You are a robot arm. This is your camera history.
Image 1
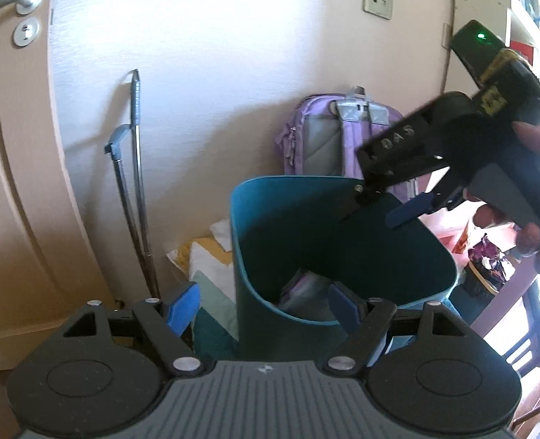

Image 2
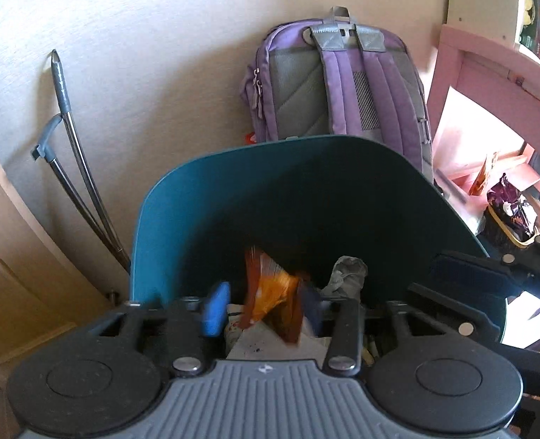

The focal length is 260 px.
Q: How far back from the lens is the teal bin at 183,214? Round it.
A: 23 cm
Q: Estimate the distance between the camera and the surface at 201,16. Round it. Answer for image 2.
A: 32 cm
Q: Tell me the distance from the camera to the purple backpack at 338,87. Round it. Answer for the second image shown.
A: 34 cm
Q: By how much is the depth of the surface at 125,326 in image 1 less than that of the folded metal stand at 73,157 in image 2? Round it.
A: 28 cm
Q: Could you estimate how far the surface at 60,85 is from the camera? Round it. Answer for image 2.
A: 28 cm
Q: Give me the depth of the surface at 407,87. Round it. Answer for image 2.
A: 38 cm
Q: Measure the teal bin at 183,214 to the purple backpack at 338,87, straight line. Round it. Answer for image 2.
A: 28 cm
